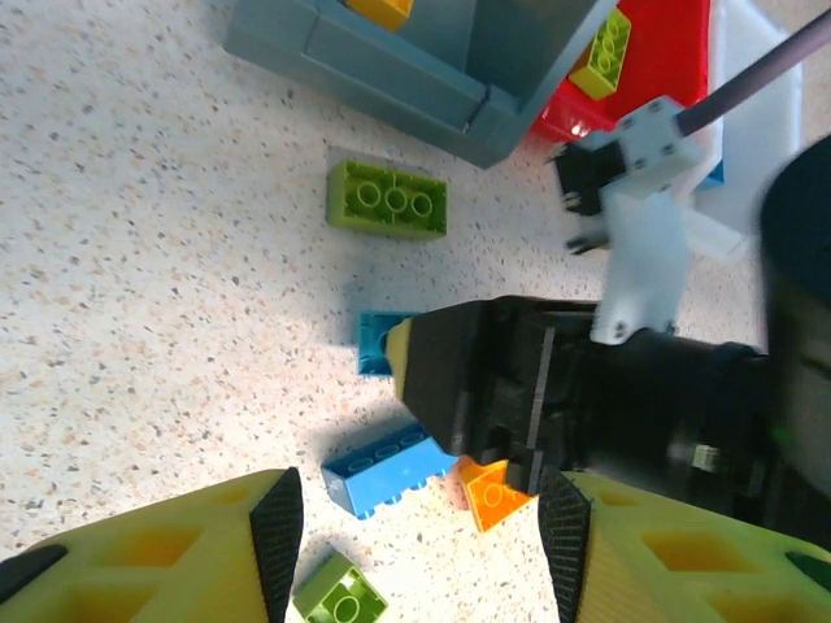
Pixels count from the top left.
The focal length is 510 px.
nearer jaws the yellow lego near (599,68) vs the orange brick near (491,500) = the orange brick
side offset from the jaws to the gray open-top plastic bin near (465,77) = right: 2.0 centimetres
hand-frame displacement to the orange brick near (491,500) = right: 4.0 centimetres, down: 15.7 centimetres, forward: 14.3 centimetres
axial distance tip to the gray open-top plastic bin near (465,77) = 21.3 centimetres
